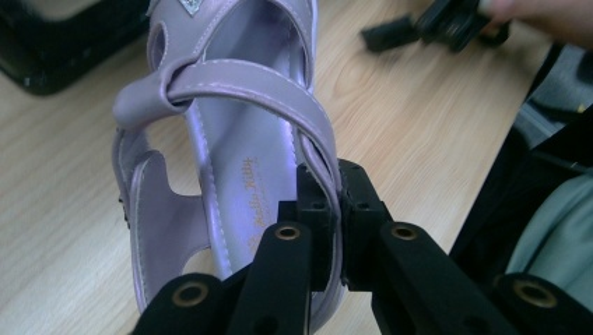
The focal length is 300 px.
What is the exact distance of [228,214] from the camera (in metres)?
0.127

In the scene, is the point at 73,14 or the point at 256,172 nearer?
the point at 256,172

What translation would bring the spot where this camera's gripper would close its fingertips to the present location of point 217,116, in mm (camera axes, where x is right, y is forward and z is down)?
(-44, 20, -30)

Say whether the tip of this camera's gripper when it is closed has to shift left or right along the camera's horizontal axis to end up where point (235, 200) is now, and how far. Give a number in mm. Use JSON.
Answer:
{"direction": "left", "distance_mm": 35}

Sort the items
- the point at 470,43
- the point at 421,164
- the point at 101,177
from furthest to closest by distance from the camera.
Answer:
1. the point at 470,43
2. the point at 421,164
3. the point at 101,177

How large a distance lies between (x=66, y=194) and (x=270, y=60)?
0.442 ft

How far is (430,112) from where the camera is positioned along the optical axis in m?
0.243

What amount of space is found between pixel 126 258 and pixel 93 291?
0.069 ft

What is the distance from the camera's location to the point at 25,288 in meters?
0.149

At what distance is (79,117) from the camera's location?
180 mm

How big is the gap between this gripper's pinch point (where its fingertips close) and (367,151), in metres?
0.114

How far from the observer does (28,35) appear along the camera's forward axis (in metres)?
0.151

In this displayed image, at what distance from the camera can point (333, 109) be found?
0.728 feet

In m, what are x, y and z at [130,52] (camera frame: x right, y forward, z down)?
(-0.110, 0.200, -0.077)

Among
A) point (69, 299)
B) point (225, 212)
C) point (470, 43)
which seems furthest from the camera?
point (470, 43)

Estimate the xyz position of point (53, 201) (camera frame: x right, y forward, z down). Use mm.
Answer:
(-132, 163, 18)

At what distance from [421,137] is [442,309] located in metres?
0.201

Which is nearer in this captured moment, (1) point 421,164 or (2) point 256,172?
(2) point 256,172

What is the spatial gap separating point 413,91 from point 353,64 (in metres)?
0.054

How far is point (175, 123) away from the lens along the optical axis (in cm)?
19.3

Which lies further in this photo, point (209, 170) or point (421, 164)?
point (421, 164)

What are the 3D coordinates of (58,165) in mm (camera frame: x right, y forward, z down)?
(-134, 169, -1)

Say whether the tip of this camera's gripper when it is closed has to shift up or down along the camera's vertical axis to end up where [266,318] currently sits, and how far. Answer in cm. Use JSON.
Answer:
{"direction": "down", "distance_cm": 1.8}

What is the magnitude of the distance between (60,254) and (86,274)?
0.017 metres

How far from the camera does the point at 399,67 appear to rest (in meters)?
0.250

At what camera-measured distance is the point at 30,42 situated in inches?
6.07

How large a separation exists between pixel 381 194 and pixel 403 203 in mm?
17
